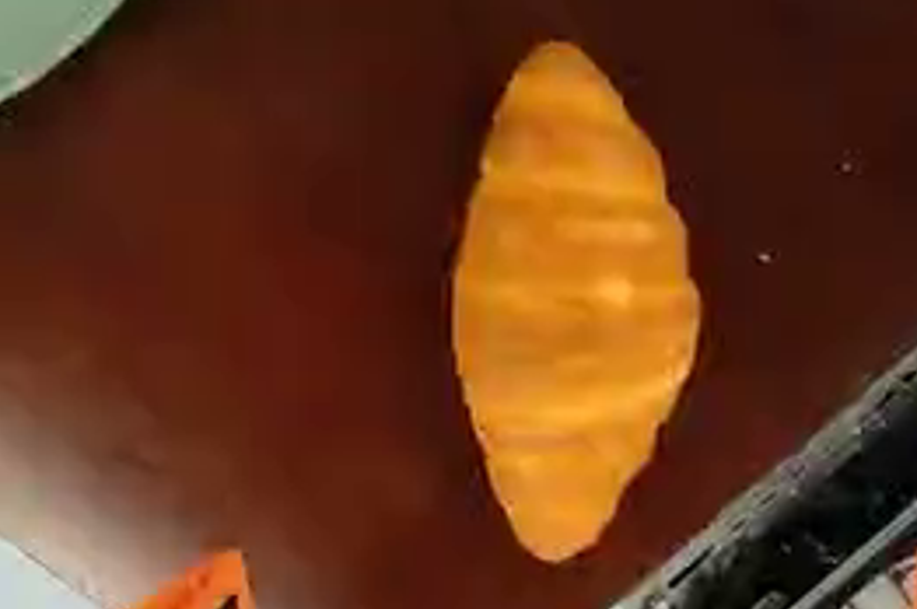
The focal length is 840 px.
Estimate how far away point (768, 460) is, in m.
0.281
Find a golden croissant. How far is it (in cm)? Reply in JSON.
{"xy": [575, 299], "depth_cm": 21.3}
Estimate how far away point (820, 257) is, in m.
0.260
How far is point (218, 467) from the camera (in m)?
0.265
